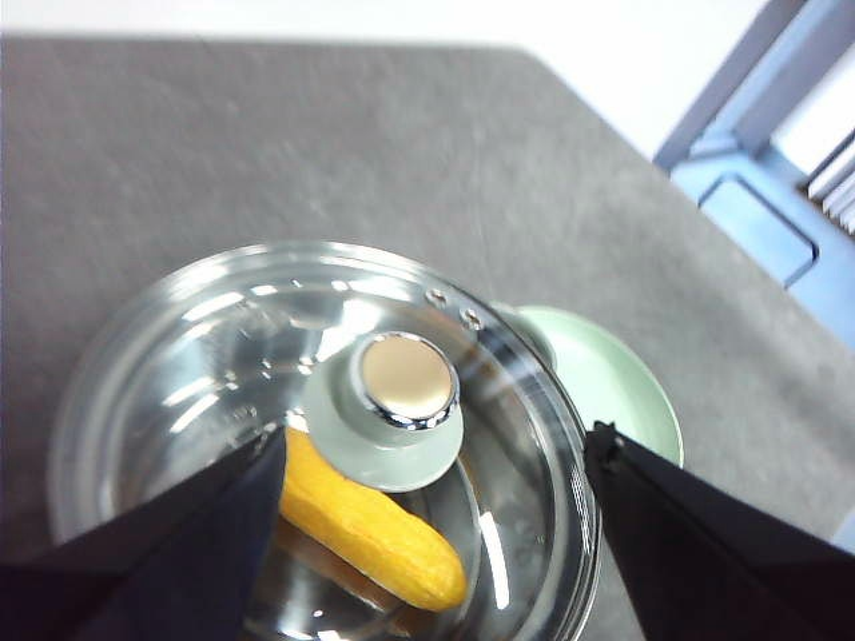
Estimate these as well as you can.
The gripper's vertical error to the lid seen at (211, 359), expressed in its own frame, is 0.059 metres down.
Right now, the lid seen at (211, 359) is 0.220 metres from the gripper tips.
